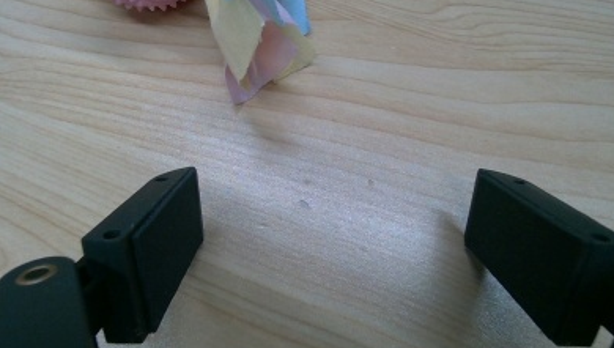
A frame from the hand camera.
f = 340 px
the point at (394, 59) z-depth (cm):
13.4
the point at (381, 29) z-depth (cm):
14.2
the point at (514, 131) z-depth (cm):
11.8
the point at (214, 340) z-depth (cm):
8.7
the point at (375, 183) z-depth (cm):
10.8
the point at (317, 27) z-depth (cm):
14.2
